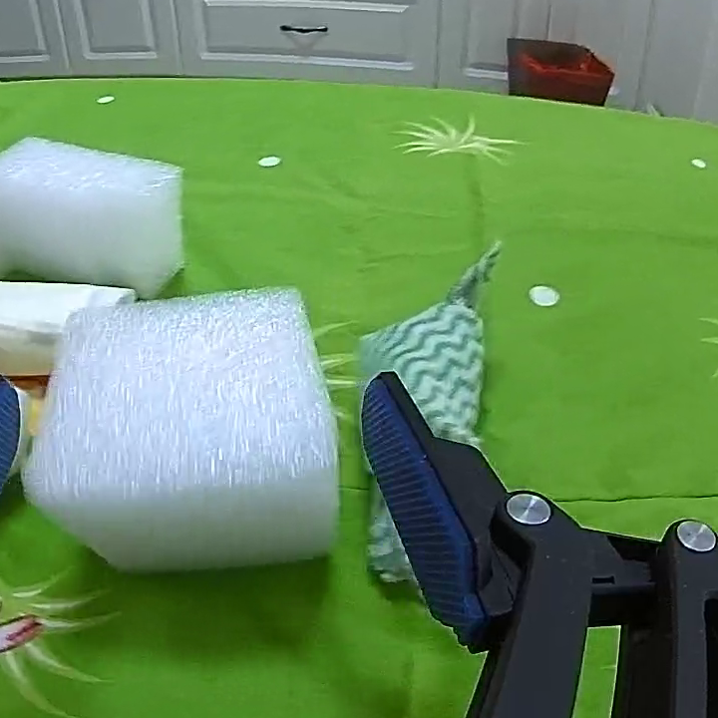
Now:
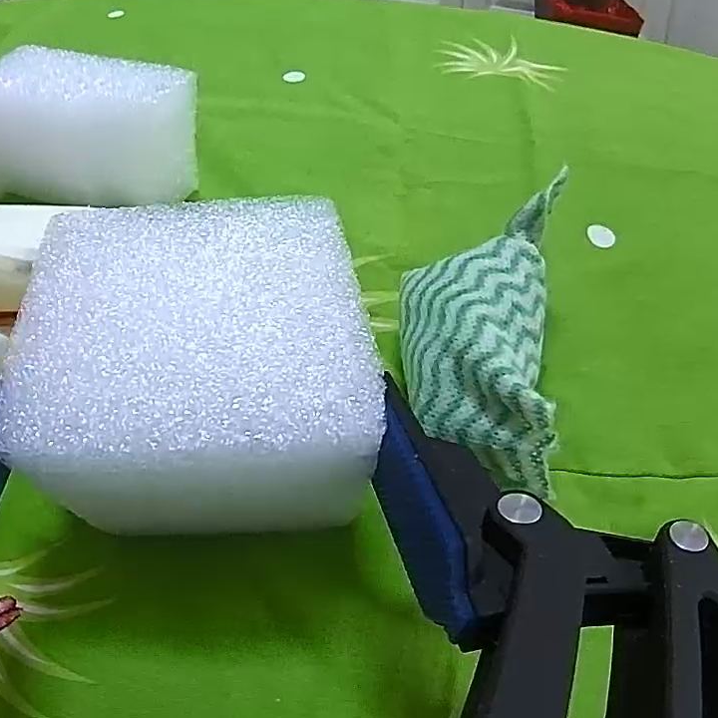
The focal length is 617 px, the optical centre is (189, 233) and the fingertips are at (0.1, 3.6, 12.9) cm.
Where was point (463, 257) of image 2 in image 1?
[408, 323]
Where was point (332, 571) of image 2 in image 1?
[310, 593]
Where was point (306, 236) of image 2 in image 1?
[276, 320]
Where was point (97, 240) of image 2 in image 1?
[108, 332]
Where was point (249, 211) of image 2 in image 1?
[230, 302]
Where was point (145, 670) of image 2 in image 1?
[150, 672]
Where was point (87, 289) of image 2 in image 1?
[101, 371]
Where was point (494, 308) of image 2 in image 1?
[432, 364]
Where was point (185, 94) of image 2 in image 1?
[174, 186]
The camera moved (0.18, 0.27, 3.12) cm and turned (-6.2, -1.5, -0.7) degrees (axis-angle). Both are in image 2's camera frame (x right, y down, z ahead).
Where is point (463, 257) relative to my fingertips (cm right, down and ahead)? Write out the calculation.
In image 1: (408, 323)
Lens distortion: too large to triangulate
Depth by eye ≈ 14.1 cm
Right of the camera ≈ 6.7 cm
Down from the camera ≈ 0.6 cm
Offset = (right, down, depth) - fingertips = (6.7, 0.6, 14.1) - (0.1, 3.6, 12.9) = (6.6, -3.0, 1.2) cm
Would closing now pinch that exact spot? no
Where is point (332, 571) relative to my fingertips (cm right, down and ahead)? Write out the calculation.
In image 1: (310, 593)
Lens distortion: too large to triangulate
Depth by eye ≈ 12.2 cm
Right of the camera ≈ 3.2 cm
Down from the camera ≈ 7.7 cm
Offset = (right, down, depth) - fingertips = (3.2, 7.7, 12.2) - (0.1, 3.6, 12.9) = (3.1, 4.1, -0.7) cm
Would closing now pinch that exact spot? no
